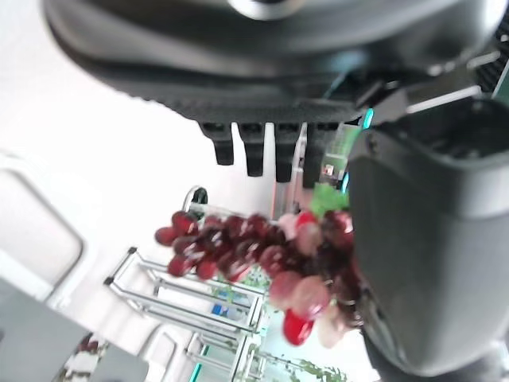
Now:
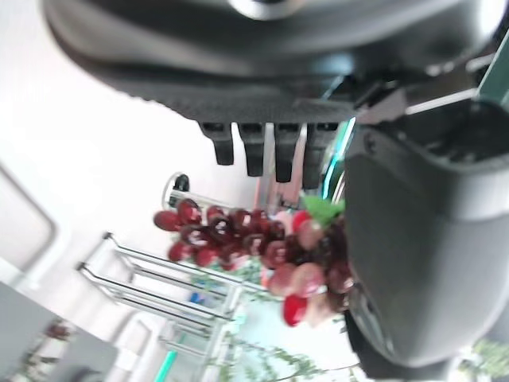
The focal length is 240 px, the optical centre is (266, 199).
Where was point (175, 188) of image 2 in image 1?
[194, 201]
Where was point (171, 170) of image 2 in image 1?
[190, 183]
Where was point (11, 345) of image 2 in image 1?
[45, 361]
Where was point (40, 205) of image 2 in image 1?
[70, 223]
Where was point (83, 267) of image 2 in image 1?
[111, 281]
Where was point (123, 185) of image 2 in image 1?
[146, 200]
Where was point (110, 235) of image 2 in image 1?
[135, 249]
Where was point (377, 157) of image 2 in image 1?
on the gripper
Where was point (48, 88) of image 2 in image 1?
[75, 113]
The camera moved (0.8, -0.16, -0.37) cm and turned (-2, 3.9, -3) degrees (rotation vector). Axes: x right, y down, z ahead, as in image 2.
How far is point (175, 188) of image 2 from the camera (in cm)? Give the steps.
Same point in image 1: (194, 201)
Lens distortion: small
With the camera's turn undone = (194, 201) rotated by (2, -3.9, 3) degrees = (176, 188)
Shift in x = 176 - 175 = 1 px, too small to triangulate
Depth: about 150.1 cm
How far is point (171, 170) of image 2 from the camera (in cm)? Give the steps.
Same point in image 1: (190, 183)
Lens distortion: small
With the camera's turn undone = (190, 183) rotated by (2, -3.9, 3) degrees = (173, 170)
Shift in x = 173 - 171 = 2 px, too small to triangulate
Depth: about 146.5 cm
